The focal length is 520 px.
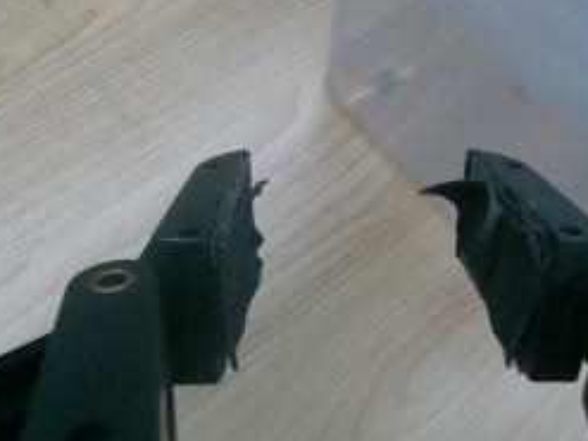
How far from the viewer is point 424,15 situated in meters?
0.149

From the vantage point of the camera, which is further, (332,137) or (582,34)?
(332,137)

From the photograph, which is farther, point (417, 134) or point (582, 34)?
point (417, 134)

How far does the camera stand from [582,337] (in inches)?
3.17

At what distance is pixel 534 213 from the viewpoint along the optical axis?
8.5cm

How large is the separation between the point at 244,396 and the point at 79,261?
0.082m

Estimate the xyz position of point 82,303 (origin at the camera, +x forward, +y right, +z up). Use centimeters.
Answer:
(7.1, -2.8, -1.1)

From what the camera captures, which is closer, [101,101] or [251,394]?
[251,394]

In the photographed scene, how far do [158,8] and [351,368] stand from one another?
0.626 ft

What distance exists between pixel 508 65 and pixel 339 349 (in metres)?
0.115

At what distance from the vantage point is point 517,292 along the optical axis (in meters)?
0.086

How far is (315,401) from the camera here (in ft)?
0.613

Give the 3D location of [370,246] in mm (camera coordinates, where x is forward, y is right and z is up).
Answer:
(208, 31, -11)

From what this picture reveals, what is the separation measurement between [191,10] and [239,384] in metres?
0.176

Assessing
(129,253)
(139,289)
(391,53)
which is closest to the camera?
(139,289)

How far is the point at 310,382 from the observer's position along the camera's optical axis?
189mm

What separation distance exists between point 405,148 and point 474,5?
8.8cm

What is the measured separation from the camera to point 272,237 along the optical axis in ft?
0.687

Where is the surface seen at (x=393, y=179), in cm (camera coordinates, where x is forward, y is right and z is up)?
(22.0, 4.3, 1.7)

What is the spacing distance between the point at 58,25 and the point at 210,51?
0.074 metres

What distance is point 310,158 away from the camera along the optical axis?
223mm

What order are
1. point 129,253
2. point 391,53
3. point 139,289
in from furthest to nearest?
point 129,253 → point 391,53 → point 139,289

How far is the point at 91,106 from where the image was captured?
0.757 ft
